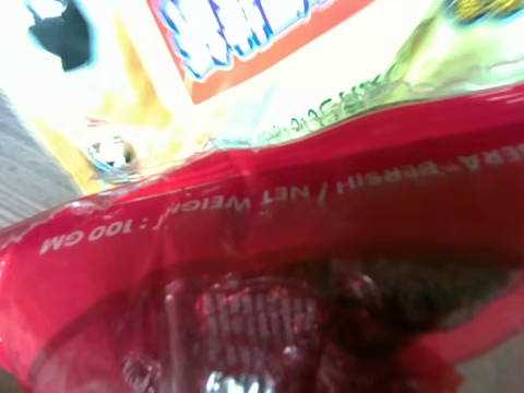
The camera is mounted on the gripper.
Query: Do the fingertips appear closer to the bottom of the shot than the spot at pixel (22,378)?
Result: No.
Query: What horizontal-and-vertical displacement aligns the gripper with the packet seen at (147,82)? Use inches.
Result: Centering the claw on the packet seen at (147,82) means moving it 1.9 in to the left and 2.2 in up.
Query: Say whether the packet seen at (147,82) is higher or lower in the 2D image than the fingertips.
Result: In the 2D image, the packet seen at (147,82) appears higher than the fingertips.
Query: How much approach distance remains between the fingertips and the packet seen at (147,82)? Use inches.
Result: For the fingertips to be even with the packet seen at (147,82), the arm must advance 2.0 in.
